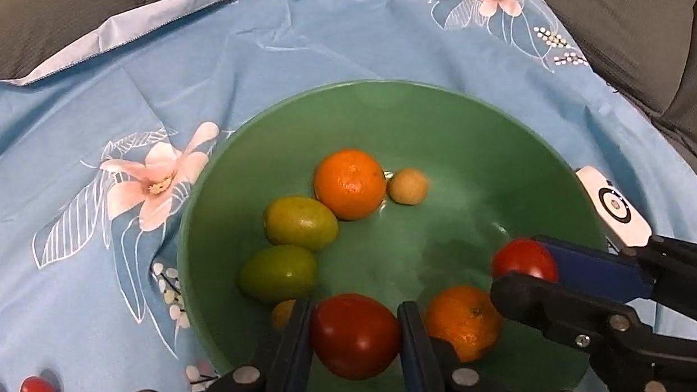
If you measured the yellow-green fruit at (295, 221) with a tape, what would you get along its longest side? About 45 millimeters.
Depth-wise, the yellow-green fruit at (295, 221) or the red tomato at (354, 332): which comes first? That's the red tomato.
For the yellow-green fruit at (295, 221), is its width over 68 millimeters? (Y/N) N
